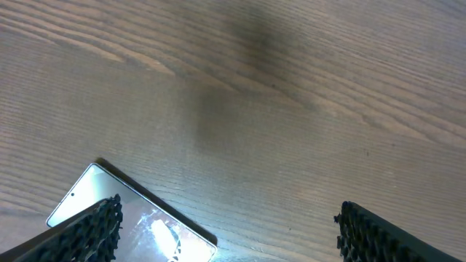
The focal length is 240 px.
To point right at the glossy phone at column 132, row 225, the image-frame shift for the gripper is down.
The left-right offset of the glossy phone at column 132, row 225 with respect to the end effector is 11 centimetres to the left.
